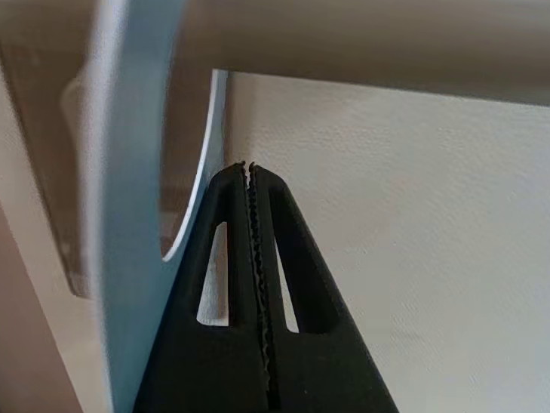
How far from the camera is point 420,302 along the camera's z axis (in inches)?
8.46

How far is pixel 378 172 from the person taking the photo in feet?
0.565

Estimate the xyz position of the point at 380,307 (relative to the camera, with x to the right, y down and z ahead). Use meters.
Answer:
(0.044, 0.044, 0.220)

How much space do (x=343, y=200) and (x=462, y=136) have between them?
0.146ft

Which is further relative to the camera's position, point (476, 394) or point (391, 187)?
point (476, 394)

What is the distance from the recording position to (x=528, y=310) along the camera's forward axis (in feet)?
0.684

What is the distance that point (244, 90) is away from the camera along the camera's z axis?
15.3cm

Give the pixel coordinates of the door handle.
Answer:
(393, 32)

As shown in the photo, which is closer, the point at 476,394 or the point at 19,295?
the point at 476,394

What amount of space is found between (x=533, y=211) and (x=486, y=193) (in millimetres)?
17

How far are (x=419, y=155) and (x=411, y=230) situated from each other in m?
0.034

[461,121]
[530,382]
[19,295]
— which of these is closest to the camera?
[461,121]

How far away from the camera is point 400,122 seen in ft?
0.517

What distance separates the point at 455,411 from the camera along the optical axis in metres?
0.270

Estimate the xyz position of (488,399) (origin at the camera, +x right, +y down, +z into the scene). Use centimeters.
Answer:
(10.3, 9.5, 25.7)

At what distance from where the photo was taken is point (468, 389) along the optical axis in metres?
0.253

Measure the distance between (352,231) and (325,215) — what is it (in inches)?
0.50

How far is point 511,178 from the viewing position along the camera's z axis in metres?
0.167
